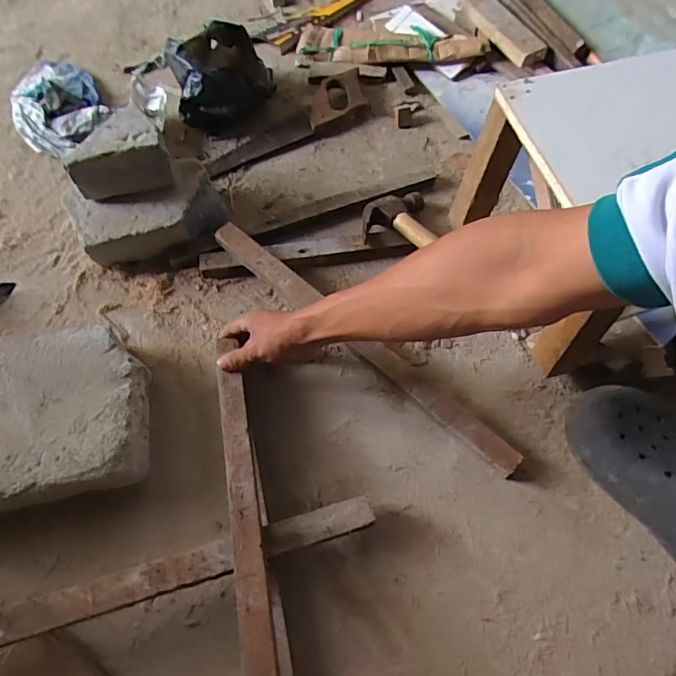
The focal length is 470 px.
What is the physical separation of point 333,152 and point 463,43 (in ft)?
1.04

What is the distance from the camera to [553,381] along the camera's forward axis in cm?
60.7

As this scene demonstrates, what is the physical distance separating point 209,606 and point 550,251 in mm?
481

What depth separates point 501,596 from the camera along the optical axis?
0.50 m

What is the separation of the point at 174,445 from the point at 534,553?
43.6 centimetres

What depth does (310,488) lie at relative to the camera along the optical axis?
1.819 ft

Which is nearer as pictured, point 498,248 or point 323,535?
point 498,248

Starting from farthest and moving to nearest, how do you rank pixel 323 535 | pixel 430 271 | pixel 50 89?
pixel 50 89, pixel 323 535, pixel 430 271

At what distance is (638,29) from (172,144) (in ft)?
2.71

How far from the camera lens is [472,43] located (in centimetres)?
84.4

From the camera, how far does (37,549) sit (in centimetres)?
53.7

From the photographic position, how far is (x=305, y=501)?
548mm

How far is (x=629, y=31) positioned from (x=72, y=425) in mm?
1063

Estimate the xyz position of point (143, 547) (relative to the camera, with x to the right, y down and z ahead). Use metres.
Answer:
(-0.220, 0.237, 0.535)

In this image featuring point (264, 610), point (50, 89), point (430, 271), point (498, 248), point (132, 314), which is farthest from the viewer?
point (50, 89)

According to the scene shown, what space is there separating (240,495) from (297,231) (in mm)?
400

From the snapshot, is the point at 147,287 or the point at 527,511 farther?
the point at 147,287

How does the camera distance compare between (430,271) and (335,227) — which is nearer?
(430,271)

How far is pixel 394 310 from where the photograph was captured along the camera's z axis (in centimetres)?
40.9

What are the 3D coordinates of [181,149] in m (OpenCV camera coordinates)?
(-0.265, -0.319, 0.801)

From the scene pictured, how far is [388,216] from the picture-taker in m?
0.69

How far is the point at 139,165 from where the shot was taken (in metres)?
0.63

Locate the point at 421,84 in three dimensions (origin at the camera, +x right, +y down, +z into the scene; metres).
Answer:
(0.154, -0.466, 0.871)
